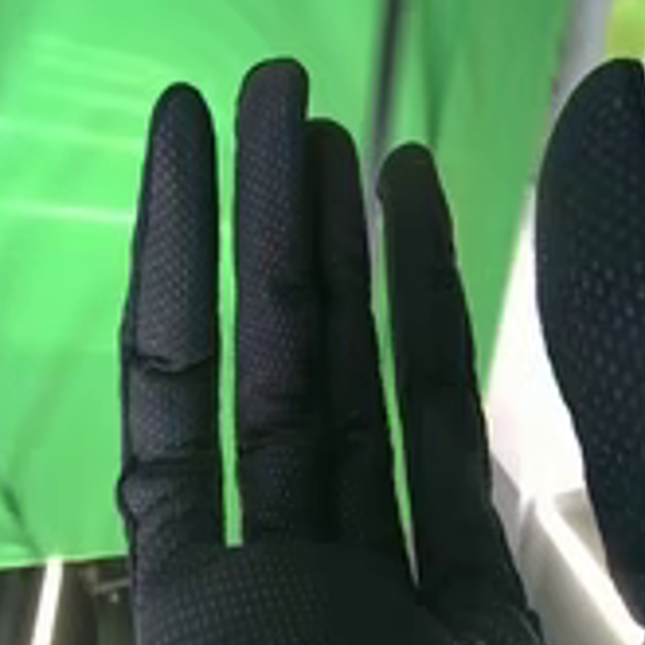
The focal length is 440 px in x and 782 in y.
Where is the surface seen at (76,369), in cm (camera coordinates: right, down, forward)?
(-53.1, 5.7, 96.6)

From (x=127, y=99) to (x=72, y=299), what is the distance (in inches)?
10.30

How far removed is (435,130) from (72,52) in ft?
2.883

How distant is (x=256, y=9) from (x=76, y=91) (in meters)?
0.369

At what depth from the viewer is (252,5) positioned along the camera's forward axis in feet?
3.103

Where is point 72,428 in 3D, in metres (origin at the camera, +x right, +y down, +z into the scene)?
(-0.553, 0.131, 0.989)

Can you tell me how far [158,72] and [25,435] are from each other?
522mm

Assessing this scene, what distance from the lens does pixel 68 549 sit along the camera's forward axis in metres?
1.045

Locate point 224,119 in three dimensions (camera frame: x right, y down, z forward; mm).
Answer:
(-212, -250, 970)

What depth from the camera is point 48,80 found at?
33.82 inches

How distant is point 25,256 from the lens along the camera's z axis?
896 millimetres

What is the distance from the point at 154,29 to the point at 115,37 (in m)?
0.074

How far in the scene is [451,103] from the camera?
4.023 ft

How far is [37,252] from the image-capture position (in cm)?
90.1

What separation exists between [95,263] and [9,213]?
0.158 metres

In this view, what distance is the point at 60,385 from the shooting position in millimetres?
962

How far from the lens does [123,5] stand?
87.0cm

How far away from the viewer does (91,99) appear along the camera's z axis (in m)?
0.883
